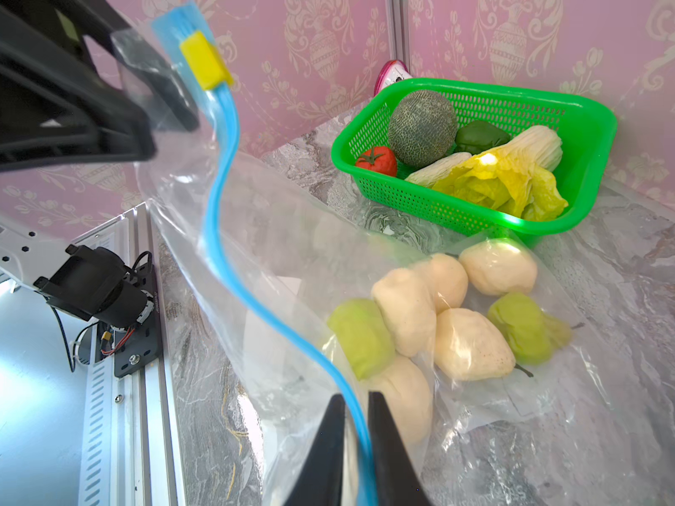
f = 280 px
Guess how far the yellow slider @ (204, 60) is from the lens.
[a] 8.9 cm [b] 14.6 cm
a

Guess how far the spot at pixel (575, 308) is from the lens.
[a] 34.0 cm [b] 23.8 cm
a

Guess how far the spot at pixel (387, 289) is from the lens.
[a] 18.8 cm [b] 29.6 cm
b

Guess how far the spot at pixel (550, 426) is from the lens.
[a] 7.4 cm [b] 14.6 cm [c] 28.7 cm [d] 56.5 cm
c

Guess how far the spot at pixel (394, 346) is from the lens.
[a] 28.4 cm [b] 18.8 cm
a

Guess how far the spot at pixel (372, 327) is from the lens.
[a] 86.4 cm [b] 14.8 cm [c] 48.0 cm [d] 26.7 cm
d

